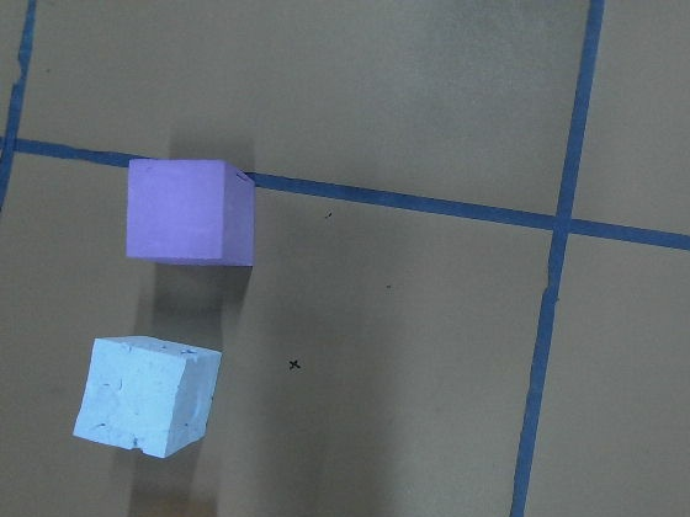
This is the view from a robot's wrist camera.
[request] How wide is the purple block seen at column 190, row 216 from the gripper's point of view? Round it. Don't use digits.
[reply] Eight centimetres.
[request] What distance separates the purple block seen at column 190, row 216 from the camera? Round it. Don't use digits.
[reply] Thirty-four centimetres.
